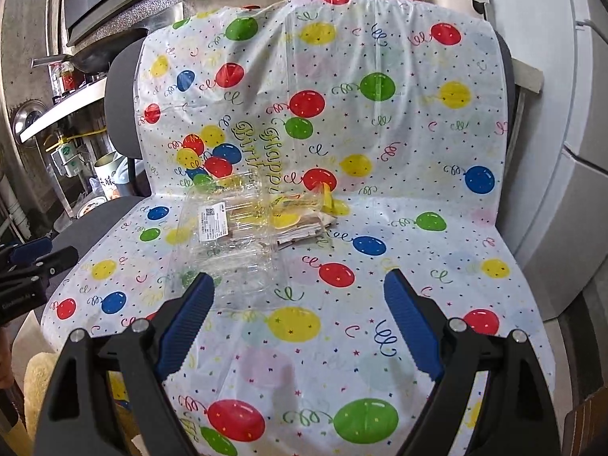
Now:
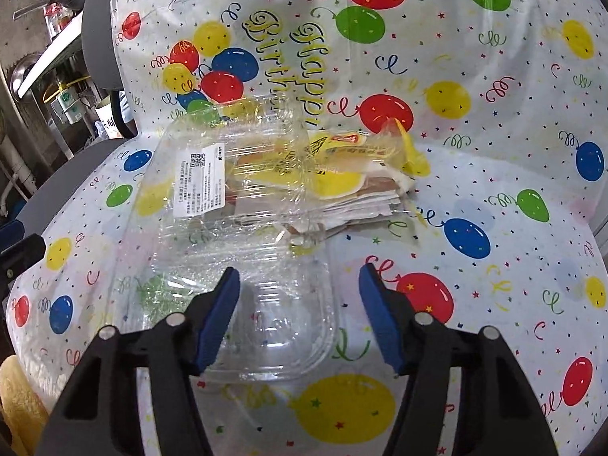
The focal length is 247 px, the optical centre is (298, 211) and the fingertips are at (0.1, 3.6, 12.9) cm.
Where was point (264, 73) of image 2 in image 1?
[244, 159]
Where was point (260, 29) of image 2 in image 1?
[242, 132]
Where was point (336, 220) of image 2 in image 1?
[285, 239]
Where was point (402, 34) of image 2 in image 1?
[323, 131]
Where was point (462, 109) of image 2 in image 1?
[367, 170]
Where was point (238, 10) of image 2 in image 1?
[229, 120]
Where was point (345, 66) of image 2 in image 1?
[292, 153]
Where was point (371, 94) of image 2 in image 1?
[309, 169]
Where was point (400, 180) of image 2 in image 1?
[324, 218]
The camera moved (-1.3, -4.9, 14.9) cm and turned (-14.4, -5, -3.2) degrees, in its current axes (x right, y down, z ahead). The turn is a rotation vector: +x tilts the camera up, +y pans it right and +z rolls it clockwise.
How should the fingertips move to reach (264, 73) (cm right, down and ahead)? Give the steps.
Same point in image 1: (244, 159)
Lens distortion: too large to triangulate
Depth ~ 21.1 cm
Right of the camera ~ -3.3 cm
Down from the camera ~ -13.4 cm
Offset = (right, down, depth) - fingertips = (-3.3, -13.4, 21.1) - (0.1, 3.6, 12.9) = (-3.4, -17.0, 8.2) cm
Is that point where the fingertips would close? no
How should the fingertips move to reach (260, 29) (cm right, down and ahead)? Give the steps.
Same point in image 1: (242, 132)
Lens distortion: too large to triangulate
Depth ~ 17.7 cm
Right of the camera ~ -3.5 cm
Down from the camera ~ -16.5 cm
Offset = (right, down, depth) - fingertips = (-3.5, -16.5, 17.7) - (0.1, 3.6, 12.9) = (-3.6, -20.1, 4.8) cm
Is that point where the fingertips would close? no
